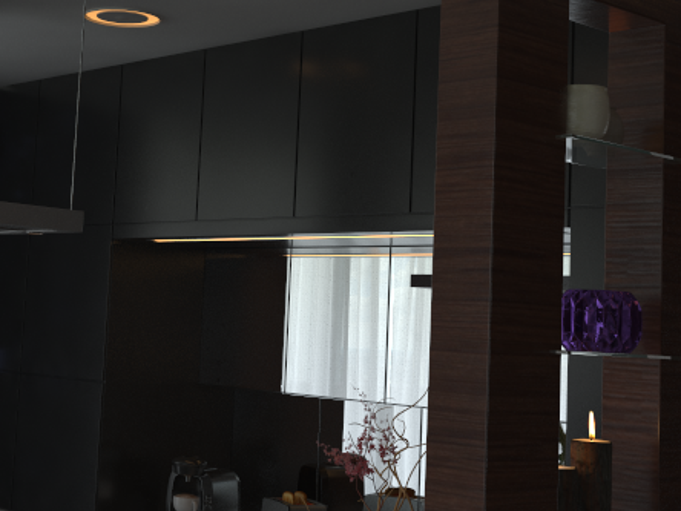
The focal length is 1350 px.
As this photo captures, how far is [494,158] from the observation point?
2.00m

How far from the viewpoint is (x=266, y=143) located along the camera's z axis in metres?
4.58

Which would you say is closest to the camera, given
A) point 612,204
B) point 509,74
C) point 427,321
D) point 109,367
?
point 509,74

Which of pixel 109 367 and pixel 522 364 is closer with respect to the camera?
pixel 522 364

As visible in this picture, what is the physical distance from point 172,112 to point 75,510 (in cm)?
156

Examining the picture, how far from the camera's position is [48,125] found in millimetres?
5507

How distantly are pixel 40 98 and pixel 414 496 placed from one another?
223 centimetres

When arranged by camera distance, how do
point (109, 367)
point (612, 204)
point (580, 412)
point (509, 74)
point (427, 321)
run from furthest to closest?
point (109, 367), point (427, 321), point (612, 204), point (580, 412), point (509, 74)

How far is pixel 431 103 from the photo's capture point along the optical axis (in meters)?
4.09

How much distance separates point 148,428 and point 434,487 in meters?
3.37

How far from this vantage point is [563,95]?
6.97 feet

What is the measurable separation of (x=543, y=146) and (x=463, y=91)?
0.15m

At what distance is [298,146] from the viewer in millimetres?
4471

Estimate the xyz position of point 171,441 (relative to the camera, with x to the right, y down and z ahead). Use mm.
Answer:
(-668, 730, 5350)

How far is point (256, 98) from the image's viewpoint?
4628 mm

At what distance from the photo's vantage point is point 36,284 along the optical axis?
548cm

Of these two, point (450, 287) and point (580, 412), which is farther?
point (580, 412)

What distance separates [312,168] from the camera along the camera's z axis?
442 cm

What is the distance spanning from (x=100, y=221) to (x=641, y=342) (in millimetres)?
3214

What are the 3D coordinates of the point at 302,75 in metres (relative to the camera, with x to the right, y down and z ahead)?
(-0.12, -0.59, 4.48)

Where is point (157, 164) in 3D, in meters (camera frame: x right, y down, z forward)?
(-0.68, -0.33, 4.98)

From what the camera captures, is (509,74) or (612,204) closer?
(509,74)

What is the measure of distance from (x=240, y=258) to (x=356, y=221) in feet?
3.83
